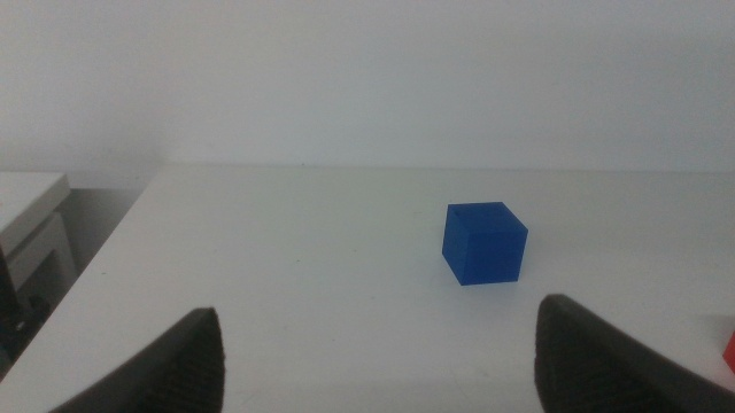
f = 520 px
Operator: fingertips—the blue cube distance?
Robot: Roughly 31.4 centimeters
